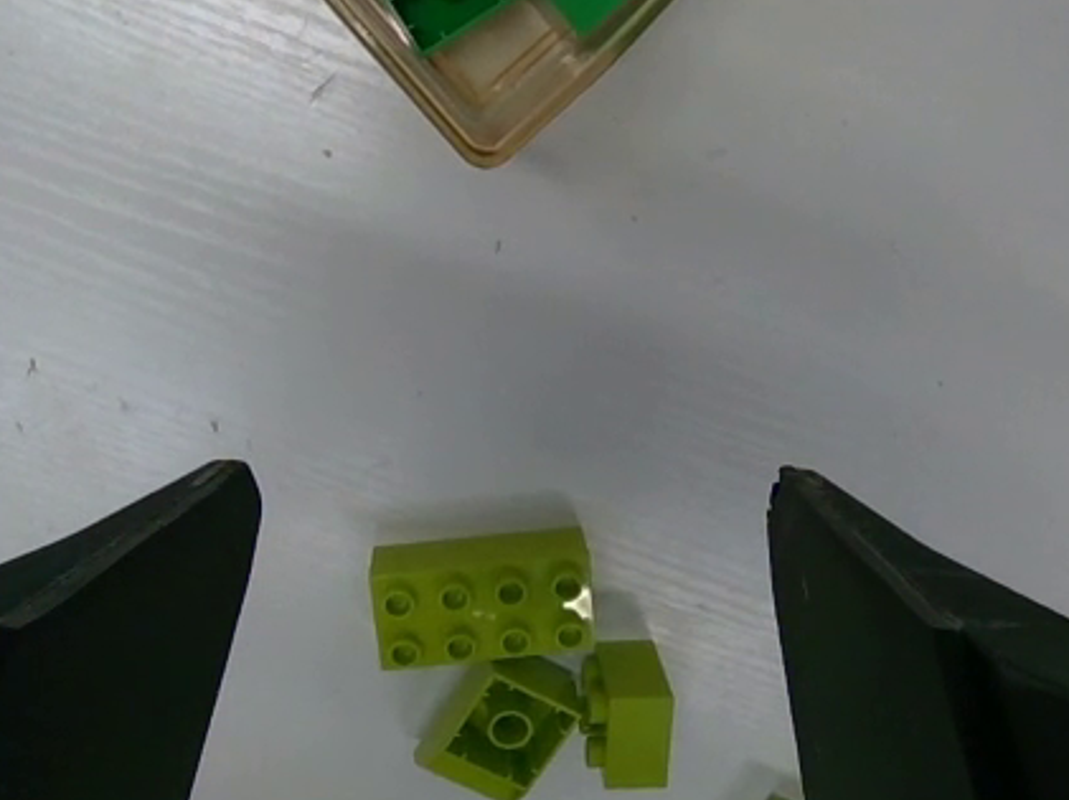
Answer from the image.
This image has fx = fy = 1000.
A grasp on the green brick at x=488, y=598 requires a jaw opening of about 3.4 cm.
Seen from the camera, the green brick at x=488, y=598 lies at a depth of 28.5 cm.
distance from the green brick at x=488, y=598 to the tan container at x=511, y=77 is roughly 14.4 cm
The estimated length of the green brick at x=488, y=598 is 6.1 cm.
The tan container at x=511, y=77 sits 26.3 cm from the camera.
